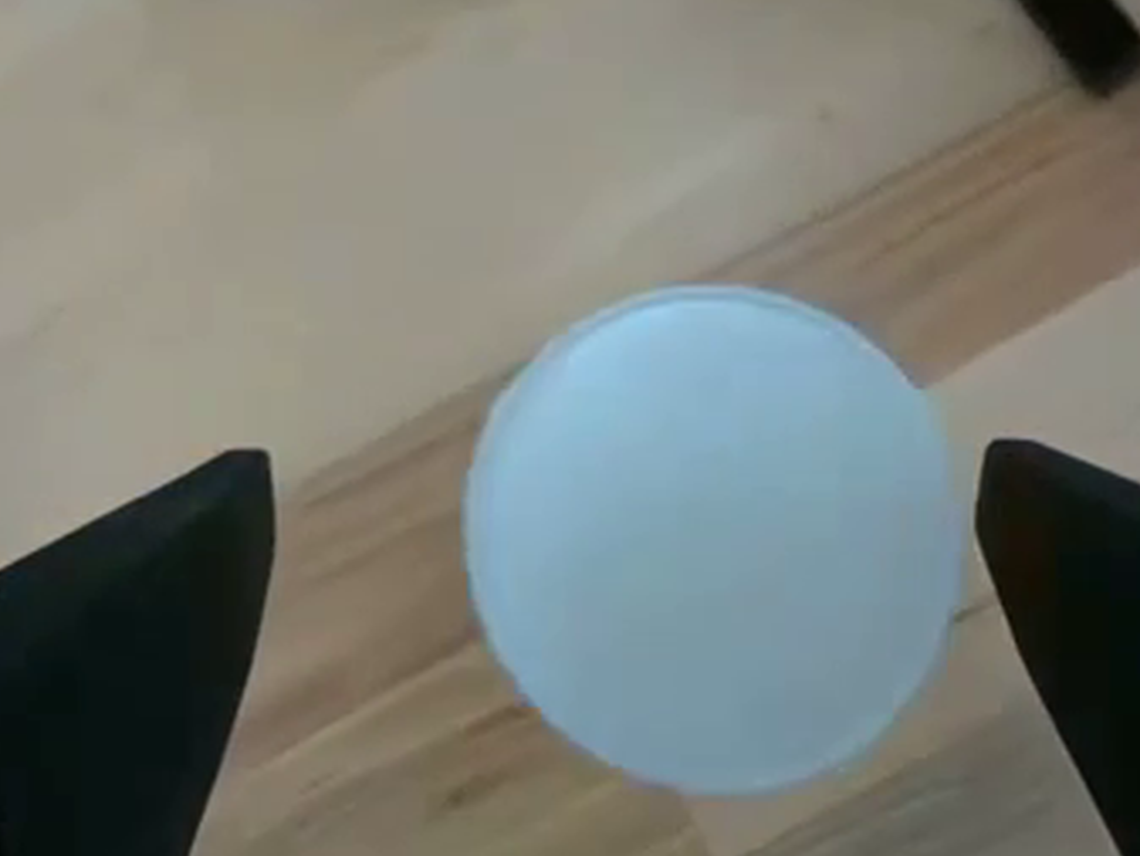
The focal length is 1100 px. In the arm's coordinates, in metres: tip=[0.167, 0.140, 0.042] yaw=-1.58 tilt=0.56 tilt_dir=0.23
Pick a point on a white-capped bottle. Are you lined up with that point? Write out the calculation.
White-capped bottle: at (708, 536)
Spot straight below the gripper: (626, 496)
Offset right in the picture ≈ 0.008 m
Offset up in the picture ≈ -0.004 m
Picture right, in the arm's axes = (cos(yaw), sin(yaw)) = (cos(-1.58), sin(-1.58)) = (-0.009, -1.000)
Picture up, in the arm's axes = (-sin(yaw), cos(yaw)) = (1.000, -0.009)
Move = offset right × picture right + offset up × picture up = 0.008 × (-0.009, -1.000) + (-0.004) × (1.000, -0.009) = (-0.004, -0.008) m
Target = tip + move = (0.167, 0.140) + (-0.004, -0.008) = (0.163, 0.132) m
Distance to move = √((-0.004)² + (-0.008)²) = 0.009 m
Lined up (within 0.02 m)? 0.009 < 0.02, so yes
